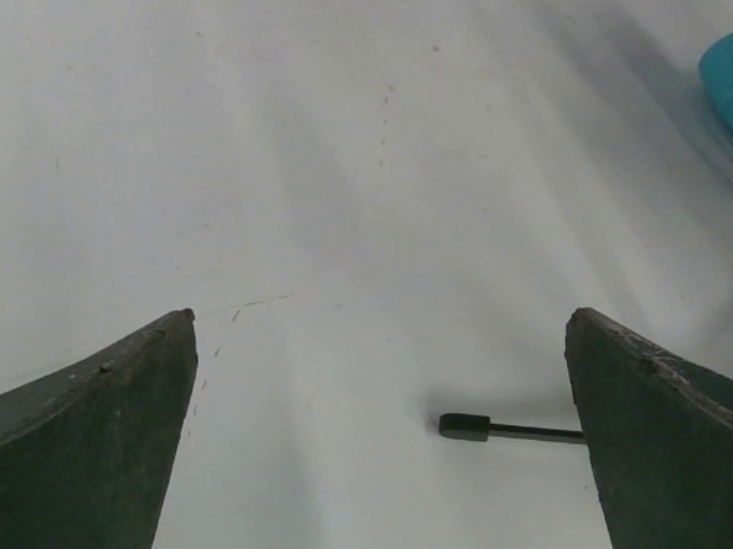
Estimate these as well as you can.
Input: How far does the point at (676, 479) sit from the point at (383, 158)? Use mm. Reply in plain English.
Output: The Euclidean distance from the point at (383, 158) to the point at (676, 479) measures 270 millimeters.
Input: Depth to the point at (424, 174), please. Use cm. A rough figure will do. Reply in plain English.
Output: Measured from the camera, the point at (424, 174) is 34 centimeters away.
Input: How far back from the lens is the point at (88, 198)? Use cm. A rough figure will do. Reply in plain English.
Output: In this image, the depth of the point at (88, 198) is roughly 31 centimeters.
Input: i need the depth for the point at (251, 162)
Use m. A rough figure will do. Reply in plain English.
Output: The distance between the lens and the point at (251, 162) is 0.33 meters.
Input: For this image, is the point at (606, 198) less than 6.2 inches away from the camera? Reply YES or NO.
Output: NO
